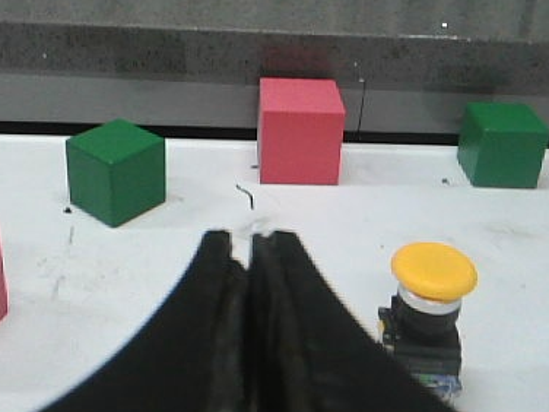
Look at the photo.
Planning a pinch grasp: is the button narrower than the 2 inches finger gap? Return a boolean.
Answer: True
